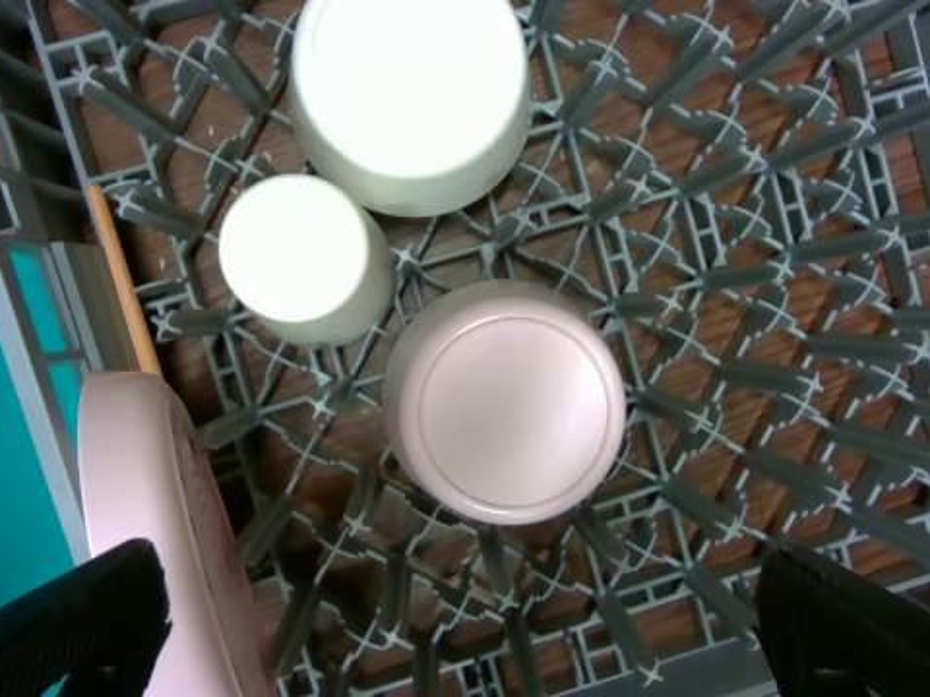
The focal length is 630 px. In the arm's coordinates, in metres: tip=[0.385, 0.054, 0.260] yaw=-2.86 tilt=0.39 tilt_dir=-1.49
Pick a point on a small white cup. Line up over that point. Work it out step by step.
Small white cup: at (301, 242)
Going straight down, the gripper lands at: (430, 409)
Gap right in the image ~ -0.050 m
Gap up in the image ~ 0.066 m
Image right, in the arm's axes = (cos(yaw), sin(yaw)) = (cos(-2.86), sin(-2.86)) = (-0.961, -0.278)
Image up, in the arm's axes = (-sin(yaw), cos(yaw)) = (0.278, -0.961)
Move = gap right * image right + gap up * image up = -0.050 * (-0.961, -0.278) + 0.066 * (0.278, -0.961) = (0.066, -0.050) m
Target = tip + move = (0.385, 0.054) + (0.066, -0.050) = (0.451, 0.004) m
Distance to move = sqrt(0.066**2 + (-0.050)**2) = 0.083 m
Lined up already (within 0.02 m)? 0.083 >= 0.02, so no
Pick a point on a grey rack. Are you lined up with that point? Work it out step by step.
Grey rack: at (692, 248)
Going straight down, the gripper lands at: (430, 409)
Gap right in the image ~ 0.146 m
Gap up in the image ~ 0.077 m
Image right, in the arm's axes = (cos(yaw), sin(yaw)) = (cos(-2.86), sin(-2.86)) = (-0.961, -0.278)
Image up, in the arm's axes = (-sin(yaw), cos(yaw)) = (0.278, -0.961)
Move = gap right * image right + gap up * image up = 0.146 * (-0.961, -0.278) + 0.077 * (0.278, -0.961) = (-0.119, -0.115) m
Target = tip + move = (0.385, 0.054) + (-0.119, -0.115) = (0.266, -0.061) m
Distance to move = sqrt((-0.119)**2 + (-0.115)**2) = 0.165 m
Lined up (within 0.02 m)? 0.165 >= 0.02, so no
